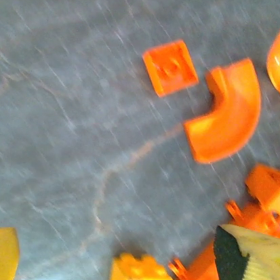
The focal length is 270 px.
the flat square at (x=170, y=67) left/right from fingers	right by 4.1 centimeters
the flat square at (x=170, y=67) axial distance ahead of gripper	13.4 centimeters
